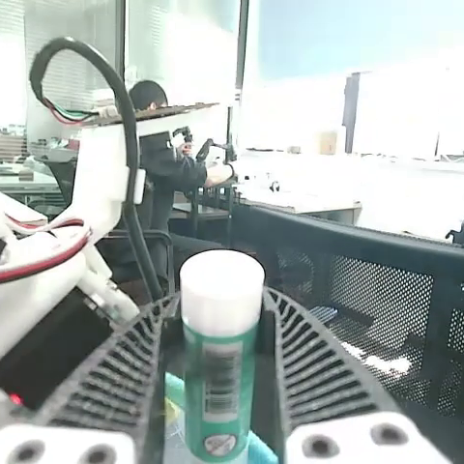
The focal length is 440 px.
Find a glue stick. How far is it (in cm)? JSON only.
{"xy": [219, 366], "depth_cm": 11.9}
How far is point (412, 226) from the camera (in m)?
1.960
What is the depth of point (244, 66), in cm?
277.6
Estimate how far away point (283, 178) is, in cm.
250.9
